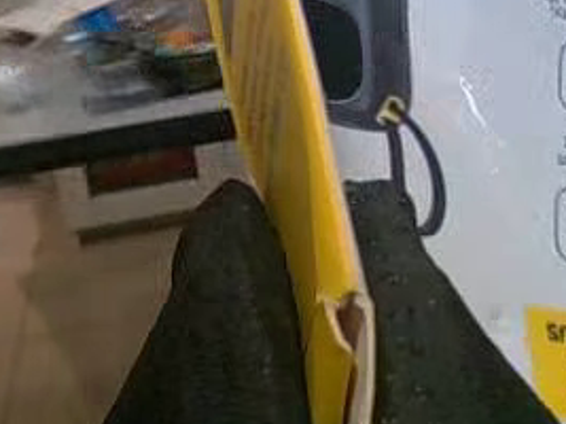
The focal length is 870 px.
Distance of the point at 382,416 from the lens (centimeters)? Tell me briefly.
Estimated at 6.4 cm.

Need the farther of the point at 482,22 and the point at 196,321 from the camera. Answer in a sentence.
The point at 482,22 is the more distant one.

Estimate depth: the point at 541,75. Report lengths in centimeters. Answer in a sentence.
The camera is 12.6 cm from the point at 541,75.

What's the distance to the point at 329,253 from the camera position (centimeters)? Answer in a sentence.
It's roughly 7.3 cm from the lens.

